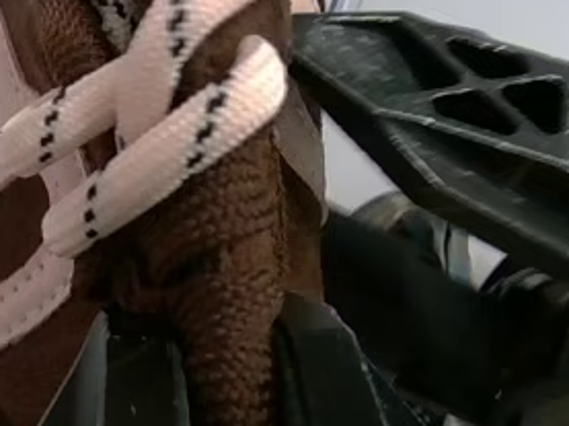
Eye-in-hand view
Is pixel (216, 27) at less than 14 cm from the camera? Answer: Yes
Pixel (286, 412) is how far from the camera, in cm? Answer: 7.1
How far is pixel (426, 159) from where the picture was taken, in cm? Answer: 9.1
